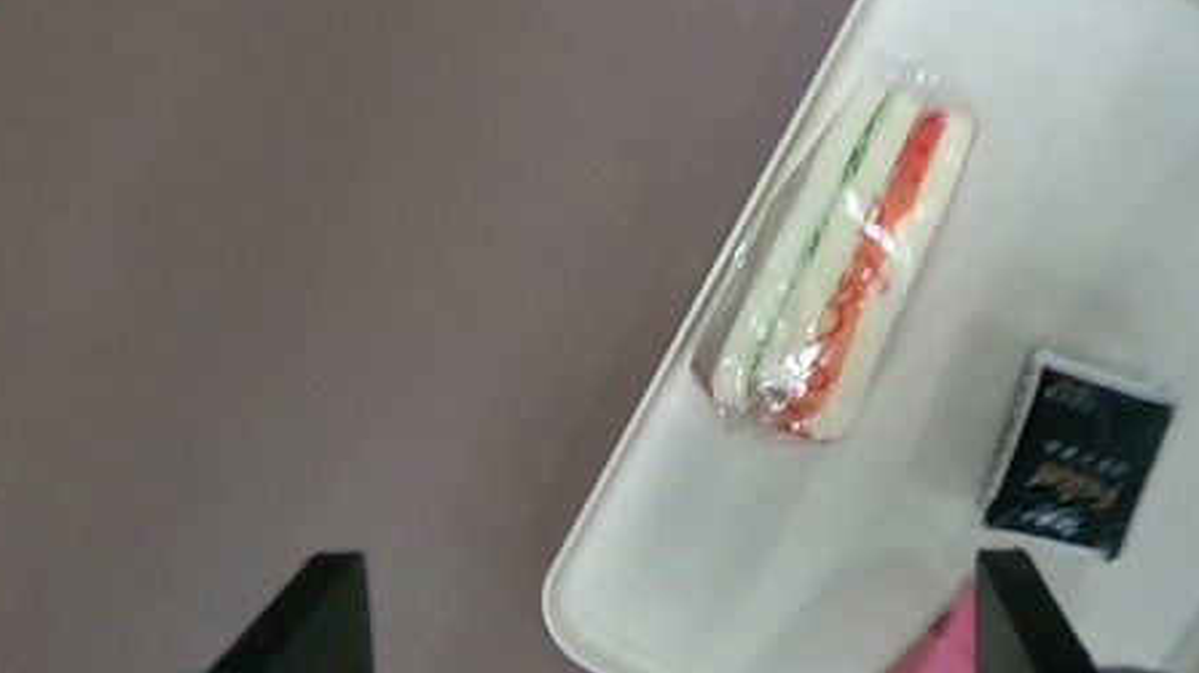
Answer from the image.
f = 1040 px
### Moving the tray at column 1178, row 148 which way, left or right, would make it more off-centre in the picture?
right

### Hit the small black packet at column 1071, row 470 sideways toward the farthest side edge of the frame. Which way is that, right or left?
left

